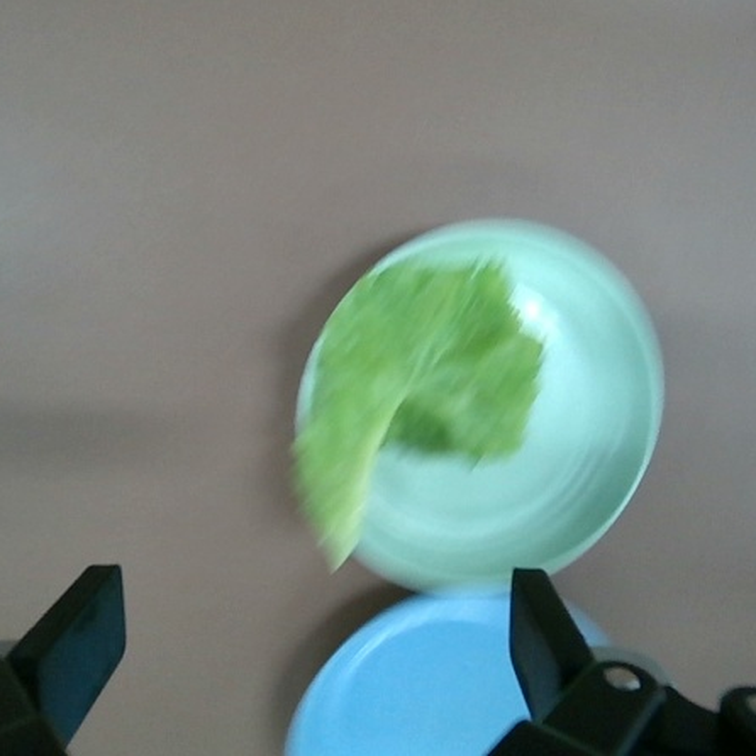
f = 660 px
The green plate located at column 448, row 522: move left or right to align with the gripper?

left

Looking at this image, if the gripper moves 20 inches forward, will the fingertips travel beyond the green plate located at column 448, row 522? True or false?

true

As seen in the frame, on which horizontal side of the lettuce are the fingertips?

left

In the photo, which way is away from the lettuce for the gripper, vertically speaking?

down

